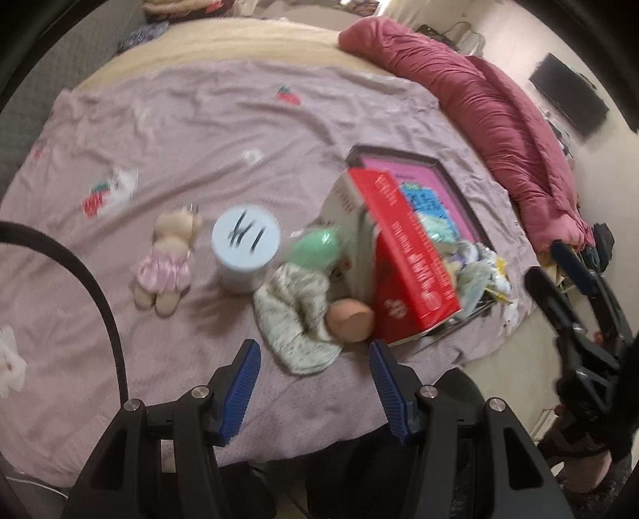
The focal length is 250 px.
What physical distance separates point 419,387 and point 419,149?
550 millimetres

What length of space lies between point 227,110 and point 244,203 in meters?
0.235

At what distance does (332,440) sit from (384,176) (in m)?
0.299

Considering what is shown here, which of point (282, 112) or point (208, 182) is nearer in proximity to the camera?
point (208, 182)

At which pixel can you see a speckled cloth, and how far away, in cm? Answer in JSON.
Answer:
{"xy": [293, 315], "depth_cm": 23.6}

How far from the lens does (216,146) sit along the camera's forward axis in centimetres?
31.2

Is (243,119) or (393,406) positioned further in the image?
(243,119)

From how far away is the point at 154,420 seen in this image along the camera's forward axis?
0.199 feet

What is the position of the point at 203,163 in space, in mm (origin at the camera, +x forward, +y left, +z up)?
(289, 159, 160)

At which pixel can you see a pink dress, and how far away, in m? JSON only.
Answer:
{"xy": [165, 261], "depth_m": 0.203}

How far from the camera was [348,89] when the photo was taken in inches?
20.08

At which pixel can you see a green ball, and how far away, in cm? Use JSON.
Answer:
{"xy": [317, 248], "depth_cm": 24.2}

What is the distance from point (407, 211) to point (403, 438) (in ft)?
0.748

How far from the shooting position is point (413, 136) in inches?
18.98

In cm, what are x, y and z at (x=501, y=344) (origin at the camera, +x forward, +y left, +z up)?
(37.7, -37.1, -13.2)

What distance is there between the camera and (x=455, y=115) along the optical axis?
68.2cm

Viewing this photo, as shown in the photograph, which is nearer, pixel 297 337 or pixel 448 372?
pixel 297 337

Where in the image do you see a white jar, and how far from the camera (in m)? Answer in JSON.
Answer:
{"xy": [246, 249], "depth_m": 0.163}

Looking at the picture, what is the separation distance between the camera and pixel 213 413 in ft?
0.222

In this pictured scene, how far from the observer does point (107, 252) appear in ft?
0.670

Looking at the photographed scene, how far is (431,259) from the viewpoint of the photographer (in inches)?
8.83
